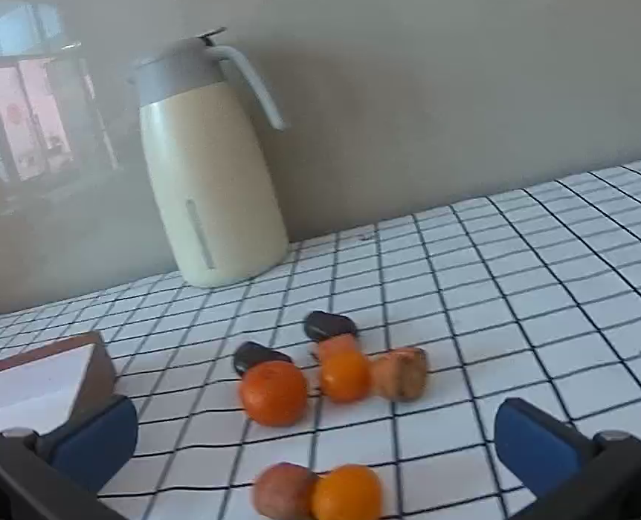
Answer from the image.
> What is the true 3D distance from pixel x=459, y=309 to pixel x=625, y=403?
17.3 centimeters
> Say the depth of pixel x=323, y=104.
65.3 centimeters
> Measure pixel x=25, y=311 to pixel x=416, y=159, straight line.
58.6 centimeters
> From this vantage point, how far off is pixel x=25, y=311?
72.9 centimeters
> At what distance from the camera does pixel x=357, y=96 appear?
64.8 centimeters
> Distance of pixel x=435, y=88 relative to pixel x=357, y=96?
9.5 centimeters
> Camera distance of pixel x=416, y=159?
66.5 centimeters
